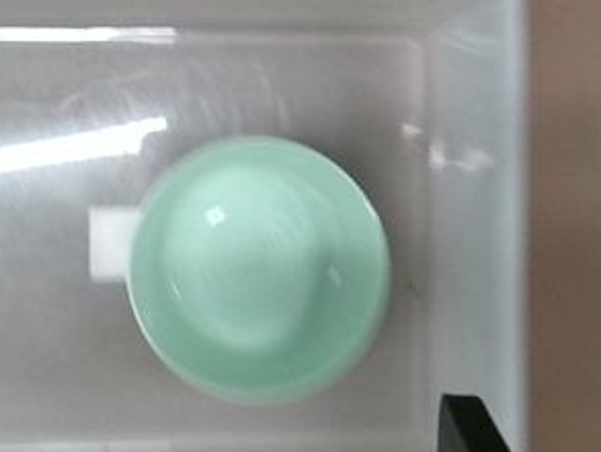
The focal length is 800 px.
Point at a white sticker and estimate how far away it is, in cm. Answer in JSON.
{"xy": [113, 224], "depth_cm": 41.3}
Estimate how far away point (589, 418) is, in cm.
42.3
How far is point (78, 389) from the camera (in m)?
0.413
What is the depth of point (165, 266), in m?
0.411
